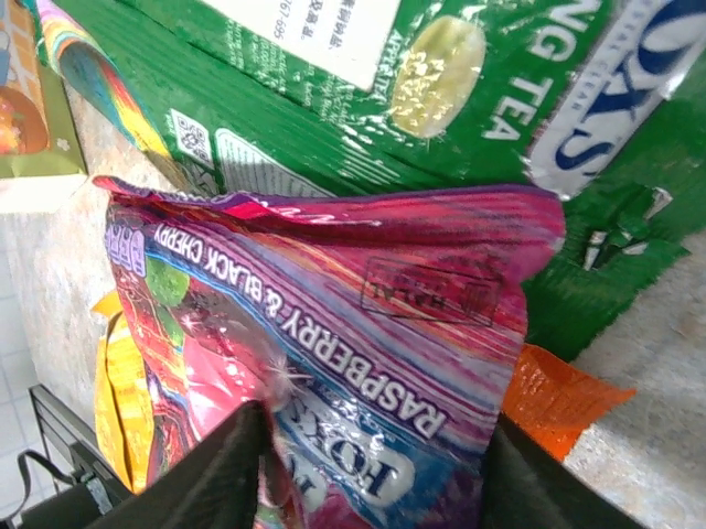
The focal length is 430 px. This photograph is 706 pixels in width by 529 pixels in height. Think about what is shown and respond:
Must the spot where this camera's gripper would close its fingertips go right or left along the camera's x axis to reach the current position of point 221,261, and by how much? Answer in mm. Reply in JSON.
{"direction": "left", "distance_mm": 30}

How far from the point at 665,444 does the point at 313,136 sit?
0.307ft

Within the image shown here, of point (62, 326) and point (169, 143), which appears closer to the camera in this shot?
point (169, 143)

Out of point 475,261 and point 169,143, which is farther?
point 169,143

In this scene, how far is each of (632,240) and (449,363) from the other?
0.129 feet

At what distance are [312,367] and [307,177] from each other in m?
0.037

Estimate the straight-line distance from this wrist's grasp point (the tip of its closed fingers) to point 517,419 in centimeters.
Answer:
3.5

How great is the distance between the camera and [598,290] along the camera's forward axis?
8.4 centimetres

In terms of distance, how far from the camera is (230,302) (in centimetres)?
8.8

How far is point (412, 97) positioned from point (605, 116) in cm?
2.7

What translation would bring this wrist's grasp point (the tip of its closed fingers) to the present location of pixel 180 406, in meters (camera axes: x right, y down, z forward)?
(-0.053, 0.006, 0.028)

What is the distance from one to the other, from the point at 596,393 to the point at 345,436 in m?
0.054

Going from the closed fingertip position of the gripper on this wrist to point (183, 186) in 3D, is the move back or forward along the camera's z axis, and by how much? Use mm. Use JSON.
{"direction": "forward", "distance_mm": 25}

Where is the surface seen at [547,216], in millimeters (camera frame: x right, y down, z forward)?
(29, -8, 67)

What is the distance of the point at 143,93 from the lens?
3.93 inches

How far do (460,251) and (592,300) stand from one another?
3.4 cm

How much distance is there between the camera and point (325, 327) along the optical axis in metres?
0.077

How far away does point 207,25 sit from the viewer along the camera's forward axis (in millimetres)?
76

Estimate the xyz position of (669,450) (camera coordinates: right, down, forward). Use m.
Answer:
(0.064, 0.038, 0.087)

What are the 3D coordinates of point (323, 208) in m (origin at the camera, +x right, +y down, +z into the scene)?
(-0.006, -0.010, 0.077)

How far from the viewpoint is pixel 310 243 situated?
80 mm

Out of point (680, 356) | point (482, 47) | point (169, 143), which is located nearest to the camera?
point (482, 47)

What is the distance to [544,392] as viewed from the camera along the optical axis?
95 millimetres

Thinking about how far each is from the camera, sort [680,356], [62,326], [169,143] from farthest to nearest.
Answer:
[62,326] → [169,143] → [680,356]

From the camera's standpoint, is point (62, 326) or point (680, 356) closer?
point (680, 356)

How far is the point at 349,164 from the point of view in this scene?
0.256ft

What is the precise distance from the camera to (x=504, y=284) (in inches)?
2.80
